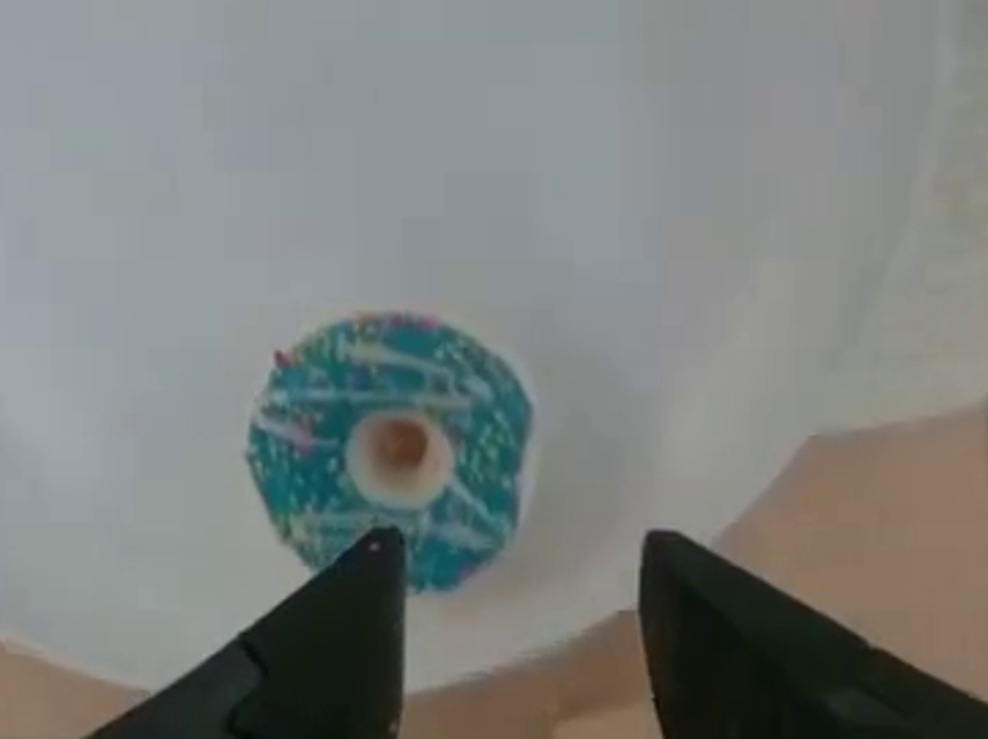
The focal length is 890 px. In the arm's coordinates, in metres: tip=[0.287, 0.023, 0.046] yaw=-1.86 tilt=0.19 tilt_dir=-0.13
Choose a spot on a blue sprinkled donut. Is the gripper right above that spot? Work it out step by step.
Blue sprinkled donut: pixel (392, 422)
Spot straight below the gripper: (514, 526)
Offset right in the picture ≈ -0.019 m
Offset up in the picture ≈ 0.017 m
Picture right, in the arm's axes = (cos(yaw), sin(yaw)) = (cos(-1.86), sin(-1.86)) = (-0.285, -0.958)
Picture up, in the arm's axes = (-sin(yaw), cos(yaw)) = (0.958, -0.285)
Move = offset right × picture right + offset up × picture up = -0.019 × (-0.285, -0.958) + 0.017 × (0.958, -0.285) = (0.022, 0.013) m
Goal = tip + move = (0.287, 0.023) + (0.022, 0.013) = (0.309, 0.036) m
Distance to move = √(0.022² + 0.013²) = 0.026 m
Lined up (within 0.02 m)? 0.026 ≥ 0.02, so no
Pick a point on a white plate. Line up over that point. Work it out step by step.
White plate: pixel (9, 184)
Spot straight below the gripper: (514, 526)
Offset right in the picture ≈ -0.085 m
Offset up in the picture ≈ 0.055 m
Picture right, in the arm's axes = (cos(yaw), sin(yaw)) = (cos(-1.86), sin(-1.86)) = (-0.285, -0.958)
Picture up, in the arm's axes = (-sin(yaw), cos(yaw)) = (0.958, -0.285)
Move = offset right × picture right + offset up × picture up = -0.085 × (-0.285, -0.958) + 0.055 × (0.958, -0.285) = (0.077, 0.066) m
Goal = tip + move = (0.287, 0.023) + (0.077, 0.066) = (0.364, 0.089) m
Distance to move = √(0.077² + 0.066²) = 0.101 m
Lined up already (within 0.02 m)? 0.101 ≥ 0.02, so no
